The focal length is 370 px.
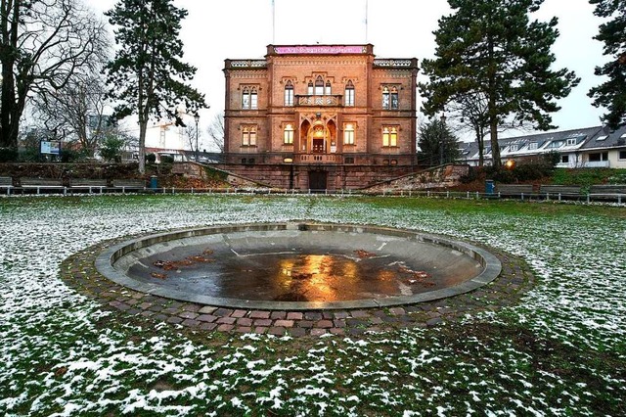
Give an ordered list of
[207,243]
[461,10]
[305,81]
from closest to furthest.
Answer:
[207,243], [461,10], [305,81]

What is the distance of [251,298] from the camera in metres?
6.15

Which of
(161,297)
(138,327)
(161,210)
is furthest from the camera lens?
(161,210)

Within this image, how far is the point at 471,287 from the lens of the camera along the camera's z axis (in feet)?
18.3

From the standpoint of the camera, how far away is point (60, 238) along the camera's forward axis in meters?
9.02

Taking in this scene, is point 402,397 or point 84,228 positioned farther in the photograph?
point 84,228

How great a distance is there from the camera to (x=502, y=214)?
15.8 metres

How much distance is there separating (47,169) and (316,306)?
29802 mm

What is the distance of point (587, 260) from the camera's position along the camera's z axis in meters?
7.40

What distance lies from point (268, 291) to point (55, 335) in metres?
3.30

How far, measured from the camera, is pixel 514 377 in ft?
10.3

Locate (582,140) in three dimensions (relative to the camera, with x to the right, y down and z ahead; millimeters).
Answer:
(45718, -11533, 62906)

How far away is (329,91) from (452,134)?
17603mm

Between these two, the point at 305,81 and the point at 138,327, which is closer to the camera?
the point at 138,327

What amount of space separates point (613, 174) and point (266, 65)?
3693 centimetres

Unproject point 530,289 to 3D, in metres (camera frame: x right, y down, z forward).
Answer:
(3.32, 1.23, 5.66)

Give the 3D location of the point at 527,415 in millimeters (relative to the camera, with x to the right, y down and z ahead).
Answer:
(1515, 1460, 2617)

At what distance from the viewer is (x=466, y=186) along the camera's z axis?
30469mm

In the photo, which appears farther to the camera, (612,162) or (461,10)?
(612,162)

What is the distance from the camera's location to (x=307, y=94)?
44.5 meters

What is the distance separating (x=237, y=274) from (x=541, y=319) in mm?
5360

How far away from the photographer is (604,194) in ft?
68.0

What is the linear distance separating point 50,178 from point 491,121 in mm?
31800
